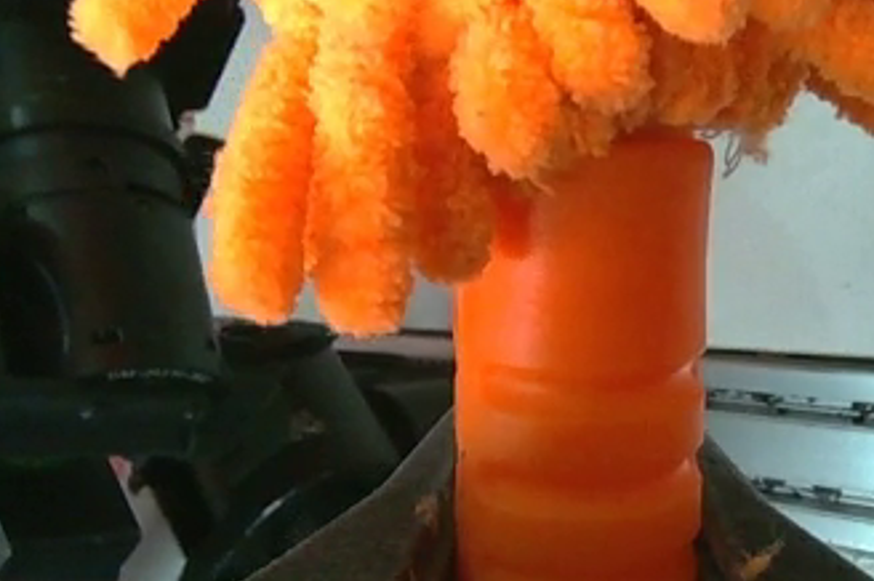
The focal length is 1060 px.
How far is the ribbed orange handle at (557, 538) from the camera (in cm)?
10.1
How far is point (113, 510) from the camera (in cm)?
27.5
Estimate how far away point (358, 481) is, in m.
0.334
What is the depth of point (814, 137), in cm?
35.6
